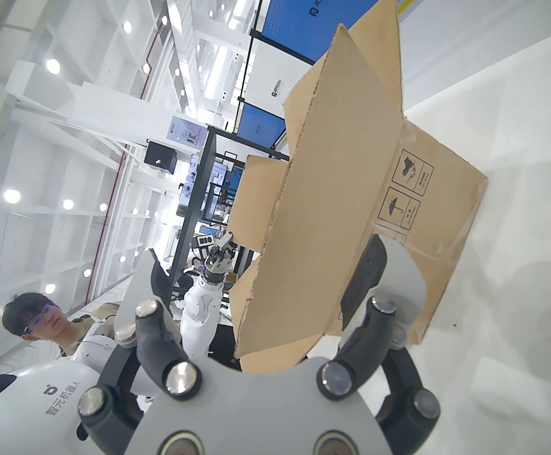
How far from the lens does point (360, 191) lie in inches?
7.28

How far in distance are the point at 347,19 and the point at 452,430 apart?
2900mm

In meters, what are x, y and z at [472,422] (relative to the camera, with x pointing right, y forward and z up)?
(0.221, 0.189, -0.200)

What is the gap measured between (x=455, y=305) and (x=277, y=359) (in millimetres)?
232

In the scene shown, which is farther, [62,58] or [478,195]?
[62,58]

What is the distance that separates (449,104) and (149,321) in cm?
48.2

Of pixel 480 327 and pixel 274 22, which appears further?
pixel 274 22

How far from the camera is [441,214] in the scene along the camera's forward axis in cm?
23.5

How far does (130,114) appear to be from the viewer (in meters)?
3.530

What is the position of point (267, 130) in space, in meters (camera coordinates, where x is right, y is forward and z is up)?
(0.032, 3.659, 1.759)

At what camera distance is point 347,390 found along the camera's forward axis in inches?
2.06

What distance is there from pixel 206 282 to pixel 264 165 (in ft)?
1.182

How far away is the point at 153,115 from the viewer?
141.62 inches

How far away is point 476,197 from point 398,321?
0.926 ft

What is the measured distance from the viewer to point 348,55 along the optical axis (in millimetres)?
138

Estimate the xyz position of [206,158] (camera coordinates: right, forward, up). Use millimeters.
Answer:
(-287, 1015, 347)

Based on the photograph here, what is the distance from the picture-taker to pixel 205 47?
5045 millimetres

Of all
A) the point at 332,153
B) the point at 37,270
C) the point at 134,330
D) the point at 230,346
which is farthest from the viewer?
the point at 37,270

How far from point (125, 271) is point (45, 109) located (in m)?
4.422

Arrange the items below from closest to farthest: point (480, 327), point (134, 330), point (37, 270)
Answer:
point (134, 330), point (480, 327), point (37, 270)

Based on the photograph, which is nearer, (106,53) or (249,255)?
(249,255)

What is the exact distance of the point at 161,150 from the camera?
12.281 ft

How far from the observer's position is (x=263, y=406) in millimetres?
52
